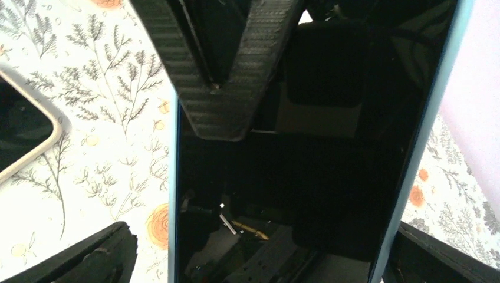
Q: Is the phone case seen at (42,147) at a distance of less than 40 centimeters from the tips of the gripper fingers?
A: yes
